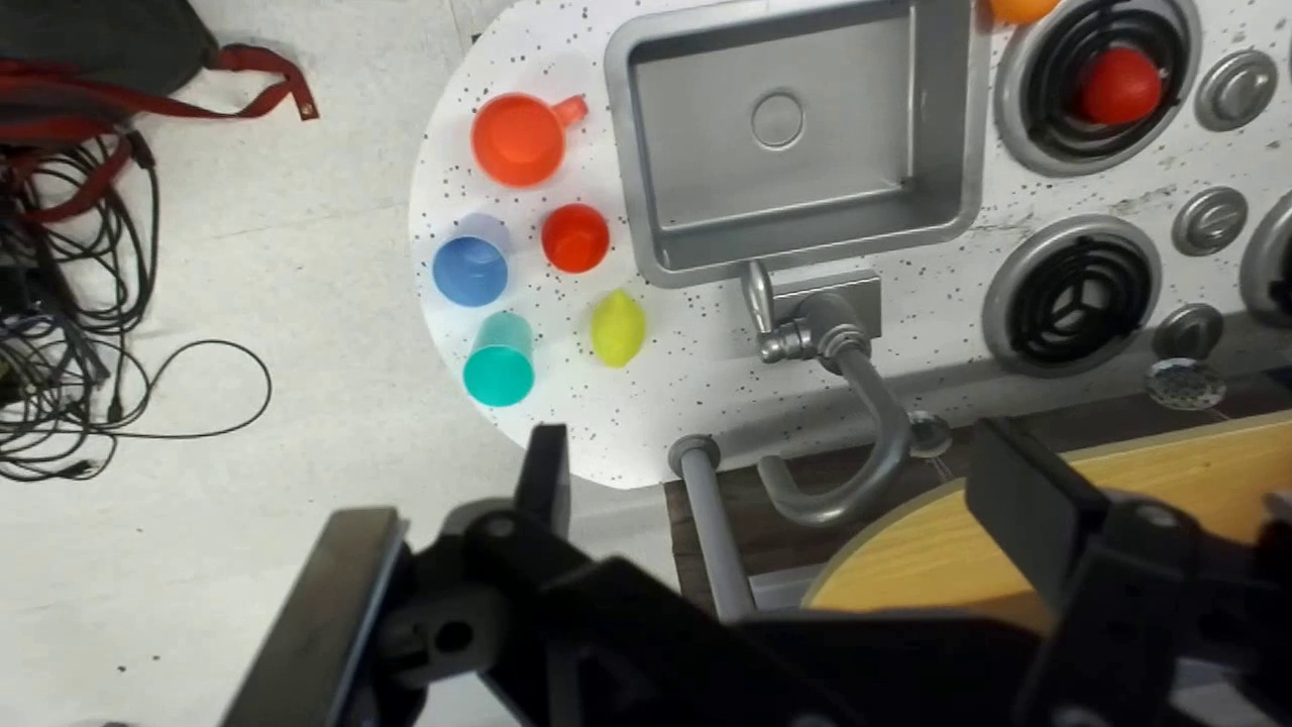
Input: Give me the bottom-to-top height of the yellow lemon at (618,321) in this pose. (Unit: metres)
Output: 0.035
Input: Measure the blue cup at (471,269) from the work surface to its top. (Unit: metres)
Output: 0.070
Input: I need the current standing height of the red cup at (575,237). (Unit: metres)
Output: 0.034
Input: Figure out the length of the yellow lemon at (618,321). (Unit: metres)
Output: 0.055
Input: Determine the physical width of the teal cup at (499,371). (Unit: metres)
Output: 0.042
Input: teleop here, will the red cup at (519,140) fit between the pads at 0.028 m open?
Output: nope
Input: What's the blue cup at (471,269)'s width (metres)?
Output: 0.046
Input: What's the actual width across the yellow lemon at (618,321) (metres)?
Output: 0.038
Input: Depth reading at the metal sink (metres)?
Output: 0.568
